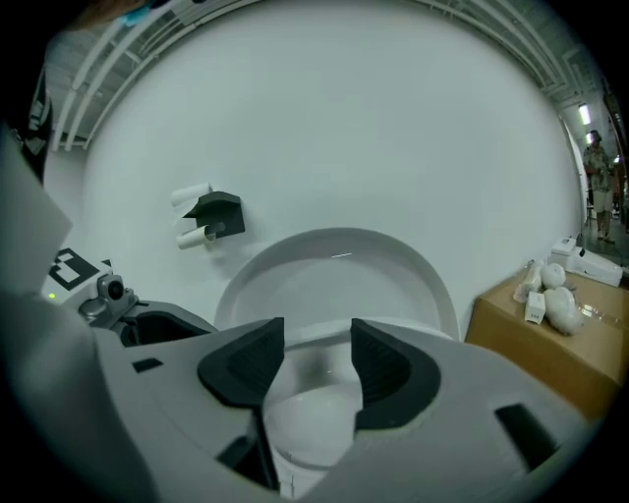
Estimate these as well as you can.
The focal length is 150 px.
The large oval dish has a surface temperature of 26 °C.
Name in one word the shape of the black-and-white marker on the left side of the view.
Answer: Square
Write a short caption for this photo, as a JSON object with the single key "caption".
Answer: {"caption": "Wrist-camera view of a gripper over a white surface with a large oval dish and a brown box to the right"}
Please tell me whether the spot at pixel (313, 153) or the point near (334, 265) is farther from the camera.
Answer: The spot at pixel (313, 153)
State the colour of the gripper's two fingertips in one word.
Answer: Black
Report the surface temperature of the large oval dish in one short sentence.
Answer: The large oval dish has a surface temperature of 26 °C.
